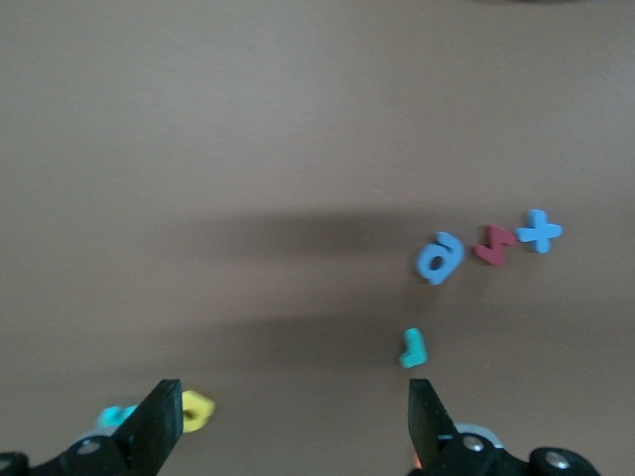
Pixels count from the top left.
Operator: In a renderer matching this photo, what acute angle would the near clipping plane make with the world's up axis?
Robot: 79°
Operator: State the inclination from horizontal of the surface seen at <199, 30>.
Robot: 0°
